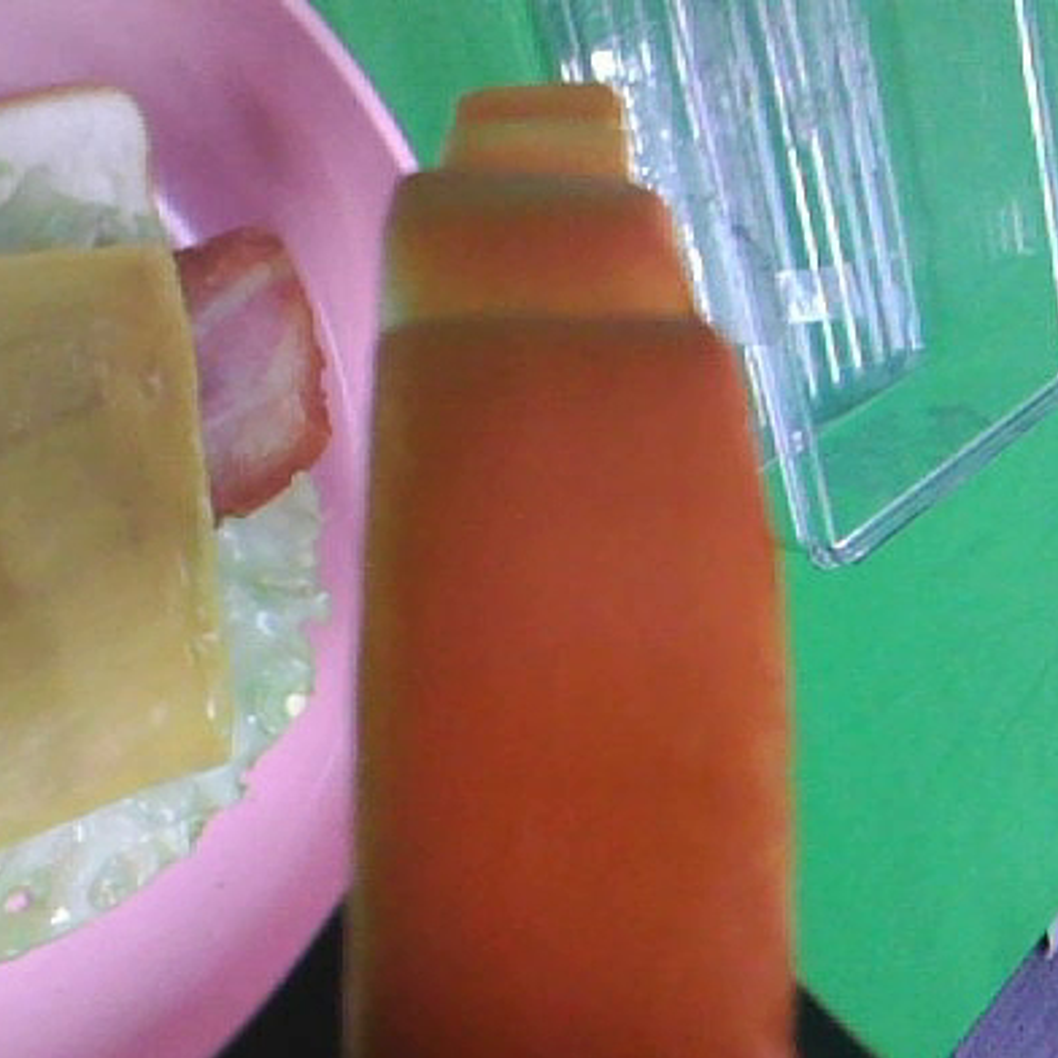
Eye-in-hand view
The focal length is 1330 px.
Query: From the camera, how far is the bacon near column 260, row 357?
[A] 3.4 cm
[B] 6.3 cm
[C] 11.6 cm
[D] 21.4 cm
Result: [D]
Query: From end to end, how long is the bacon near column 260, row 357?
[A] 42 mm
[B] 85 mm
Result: [A]
